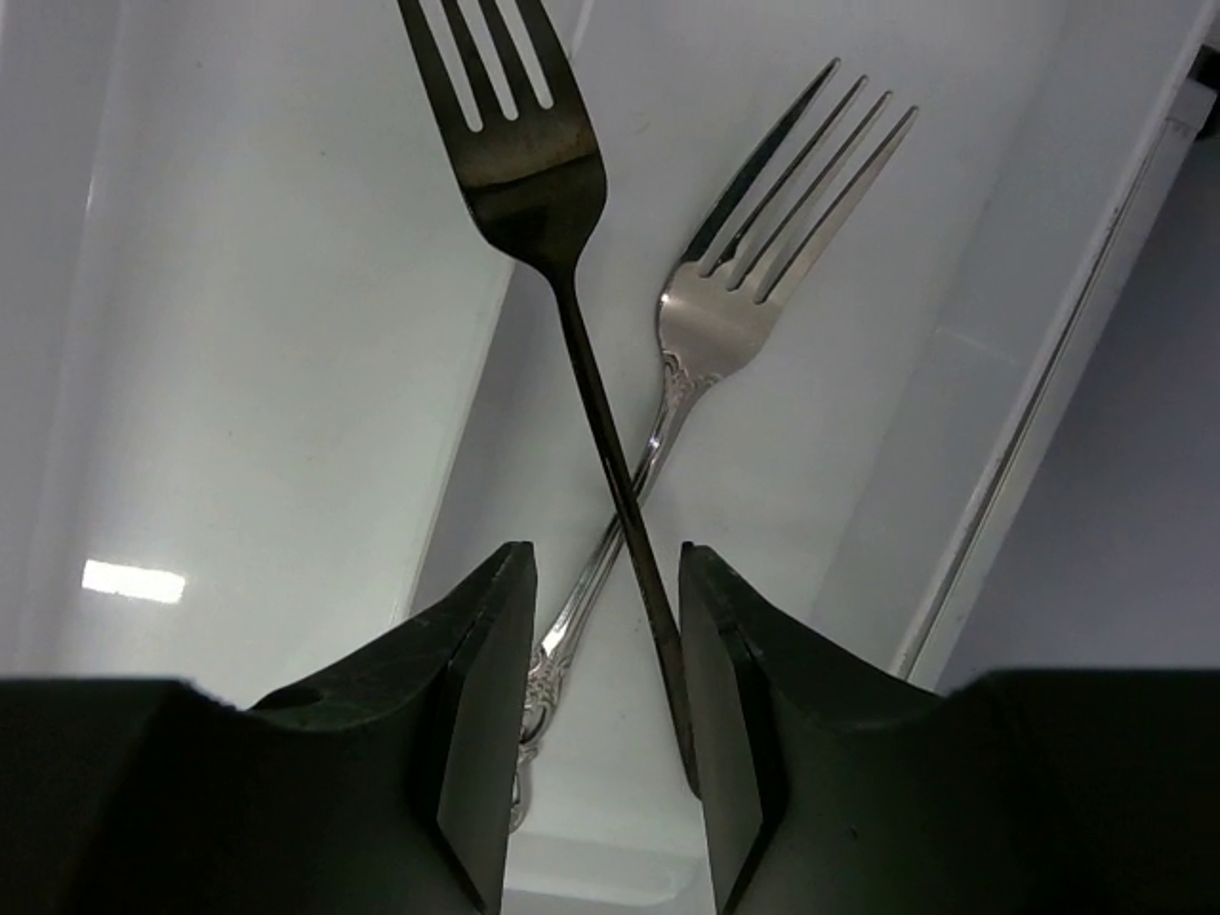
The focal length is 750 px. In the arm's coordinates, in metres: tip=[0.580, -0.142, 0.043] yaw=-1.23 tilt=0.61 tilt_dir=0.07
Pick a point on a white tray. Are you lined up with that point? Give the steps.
White tray: at (832, 466)
Going straight down, the gripper lands at: (582, 511)
Offset right in the picture ≈ 0.062 m
Offset up in the picture ≈ 0.007 m
Picture right, in the arm's axes = (cos(yaw), sin(yaw)) = (cos(-1.23), sin(-1.23)) = (0.334, -0.942)
Picture up, in the arm's axes = (-sin(yaw), cos(yaw)) = (0.942, 0.334)
Move = offset right × picture right + offset up × picture up = 0.062 × (0.334, -0.942) + 0.007 × (0.942, 0.334) = (0.027, -0.056) m
Target = tip + move = (0.580, -0.142) + (0.027, -0.056) = (0.607, -0.198) m
Length of the move = √(0.027² + (-0.056)²) = 0.062 m
Lined up (within 0.02 m)? 0.062 ≥ 0.02, so no
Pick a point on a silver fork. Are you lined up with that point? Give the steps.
Silver fork: at (727, 294)
Going straight down, the gripper lands at: (582, 511)
Offset right in the picture ≈ 0.033 m
Offset up in the picture ≈ 0.049 m
Picture right, in the arm's axes = (cos(yaw), sin(yaw)) = (cos(-1.23), sin(-1.23)) = (0.334, -0.942)
Picture up, in the arm's axes = (-sin(yaw), cos(yaw)) = (0.942, 0.334)
Move = offset right × picture right + offset up × picture up = 0.033 × (0.334, -0.942) + 0.049 × (0.942, 0.334) = (0.057, -0.015) m
Target = tip + move = (0.580, -0.142) + (0.057, -0.015) = (0.637, -0.157) m
Length of the move = √(0.057² + (-0.015)²) = 0.059 m
Lined up (within 0.02 m)? 0.059 ≥ 0.02, so no
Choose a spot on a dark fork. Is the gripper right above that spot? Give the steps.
Dark fork: at (530, 172)
Going straight down, the gripper lands at: (582, 511)
Offset right in the picture ≈ -0.012 m
Offset up in the picture ≈ 0.072 m
Picture right, in the arm's axes = (cos(yaw), sin(yaw)) = (cos(-1.23), sin(-1.23)) = (0.334, -0.942)
Picture up, in the arm's axes = (-sin(yaw), cos(yaw)) = (0.942, 0.334)
Move = offset right × picture right + offset up × picture up = -0.012 × (0.334, -0.942) + 0.072 × (0.942, 0.334) = (0.064, 0.035) m
Target = tip + move = (0.580, -0.142) + (0.064, 0.035) = (0.644, -0.107) m
Length of the move = √(0.064² + 0.035²) = 0.073 m
Lined up (within 0.02 m)? 0.073 ≥ 0.02, so no
